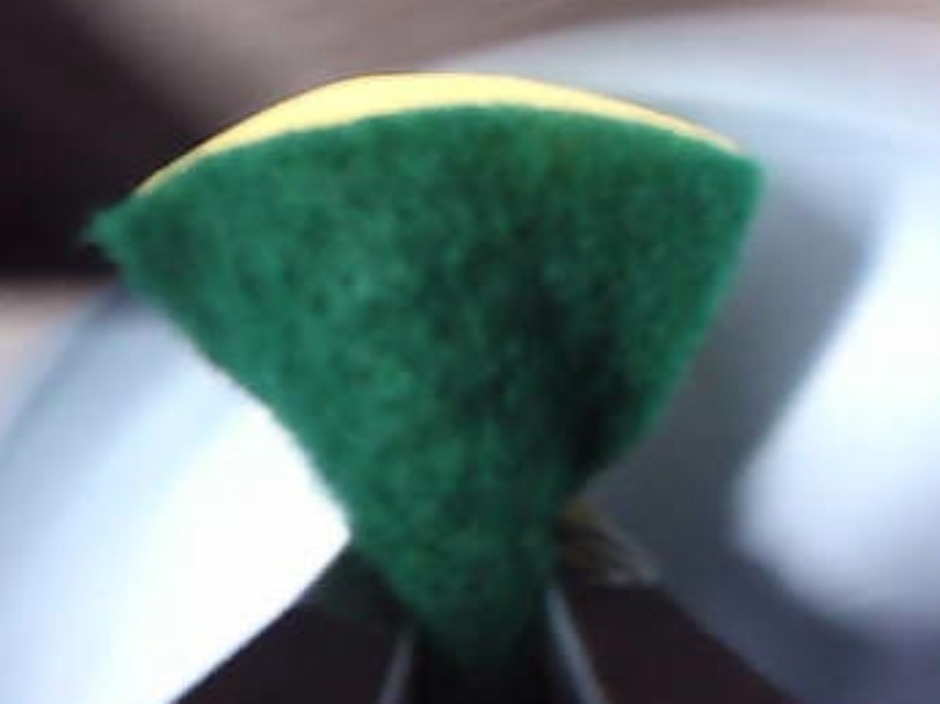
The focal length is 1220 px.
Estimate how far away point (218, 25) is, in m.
0.330
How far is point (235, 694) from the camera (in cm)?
8.4
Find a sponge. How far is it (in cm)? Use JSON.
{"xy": [460, 275], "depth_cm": 10.0}
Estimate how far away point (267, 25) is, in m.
0.327
